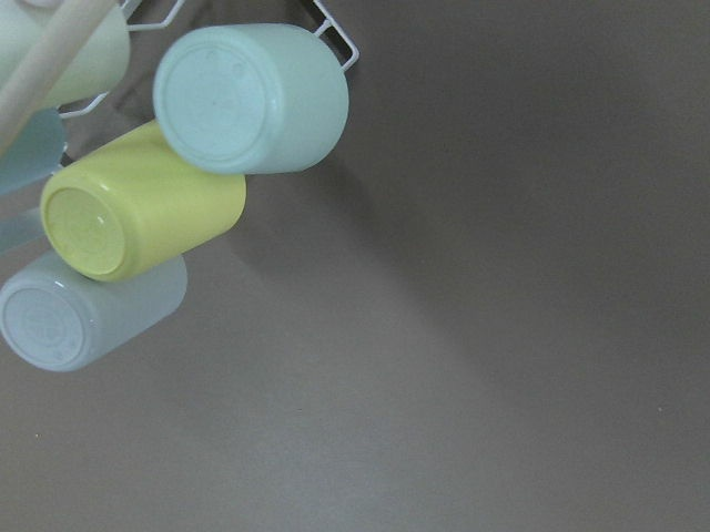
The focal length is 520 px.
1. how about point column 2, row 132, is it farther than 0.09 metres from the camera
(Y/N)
Y
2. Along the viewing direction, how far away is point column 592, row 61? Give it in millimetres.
323 millimetres
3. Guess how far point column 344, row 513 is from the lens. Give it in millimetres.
488 millimetres
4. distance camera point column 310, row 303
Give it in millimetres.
414 millimetres
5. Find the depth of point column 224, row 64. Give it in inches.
7.9 inches
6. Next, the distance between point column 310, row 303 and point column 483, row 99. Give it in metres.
0.199 metres
